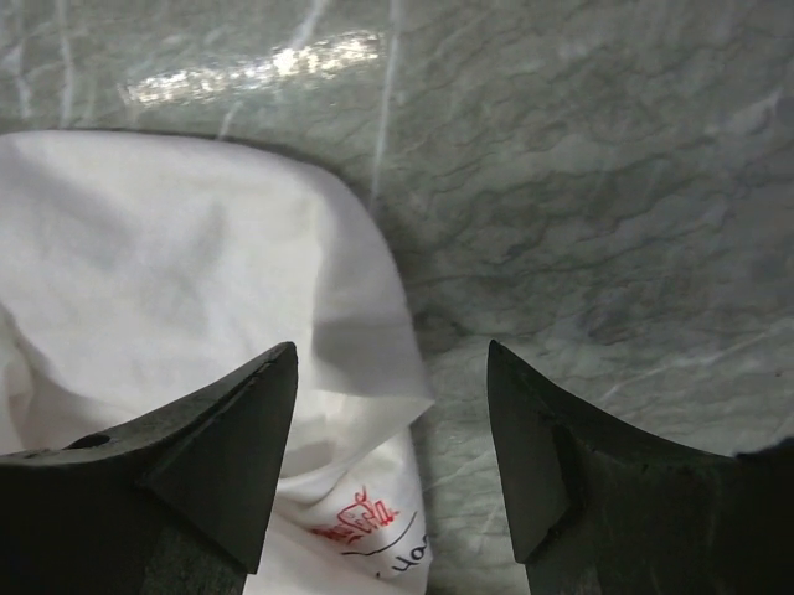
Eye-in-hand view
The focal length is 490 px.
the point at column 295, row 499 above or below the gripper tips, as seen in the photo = Below.
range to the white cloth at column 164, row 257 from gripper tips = 87 mm.
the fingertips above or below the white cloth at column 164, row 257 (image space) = Below.
